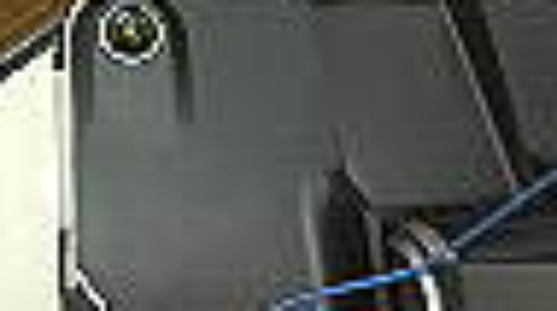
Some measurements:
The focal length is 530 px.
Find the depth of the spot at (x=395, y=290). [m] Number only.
0.393
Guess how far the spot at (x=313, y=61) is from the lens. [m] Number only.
0.482
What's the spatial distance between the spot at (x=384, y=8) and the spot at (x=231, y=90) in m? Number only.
0.217
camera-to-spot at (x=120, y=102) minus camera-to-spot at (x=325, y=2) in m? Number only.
-0.121
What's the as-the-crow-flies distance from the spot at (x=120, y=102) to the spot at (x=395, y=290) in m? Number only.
0.258
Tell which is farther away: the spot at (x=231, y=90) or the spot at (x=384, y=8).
spot at (x=384, y=8)
